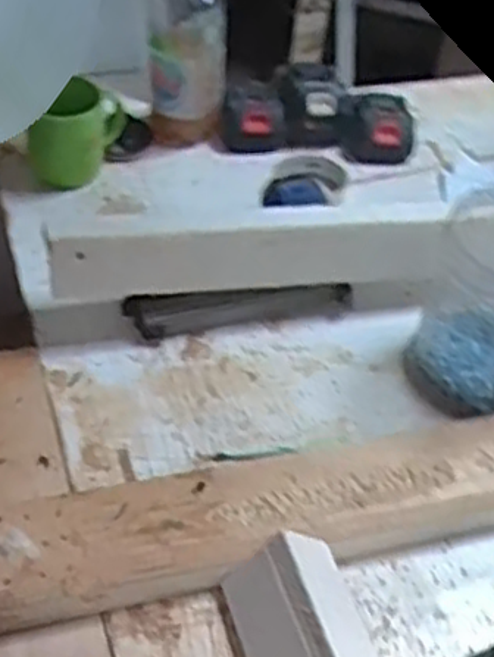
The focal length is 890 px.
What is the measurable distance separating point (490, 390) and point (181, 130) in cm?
52.5

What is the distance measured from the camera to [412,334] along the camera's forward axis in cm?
89.4

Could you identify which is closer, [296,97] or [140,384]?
[140,384]

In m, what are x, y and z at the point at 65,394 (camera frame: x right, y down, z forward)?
(-0.166, 0.061, 0.812)

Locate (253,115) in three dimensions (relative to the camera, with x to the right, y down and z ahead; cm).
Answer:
(0.6, -24.8, 113.6)

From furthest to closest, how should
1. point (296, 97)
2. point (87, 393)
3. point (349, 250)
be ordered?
point (296, 97) > point (349, 250) > point (87, 393)

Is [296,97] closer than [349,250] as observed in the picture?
No

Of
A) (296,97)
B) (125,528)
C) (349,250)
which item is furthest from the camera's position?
(296,97)

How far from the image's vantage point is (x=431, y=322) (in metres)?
0.871

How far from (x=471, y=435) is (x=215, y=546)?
27.2 centimetres

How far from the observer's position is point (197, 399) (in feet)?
2.680

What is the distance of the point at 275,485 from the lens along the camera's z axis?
2.402 feet

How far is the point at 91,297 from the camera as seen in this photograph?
847 millimetres

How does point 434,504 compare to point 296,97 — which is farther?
point 296,97

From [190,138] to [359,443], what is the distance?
1.668 feet

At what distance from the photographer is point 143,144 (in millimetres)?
1130

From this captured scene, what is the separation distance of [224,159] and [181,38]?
143mm

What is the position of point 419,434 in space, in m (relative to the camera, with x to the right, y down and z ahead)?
(0.155, 0.096, 0.805)

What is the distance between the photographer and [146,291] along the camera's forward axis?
2.833 feet

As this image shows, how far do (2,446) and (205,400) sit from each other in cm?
18.7

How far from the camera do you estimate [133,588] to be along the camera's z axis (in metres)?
0.639

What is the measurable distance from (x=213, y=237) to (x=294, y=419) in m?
0.184

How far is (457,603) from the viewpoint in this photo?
684mm
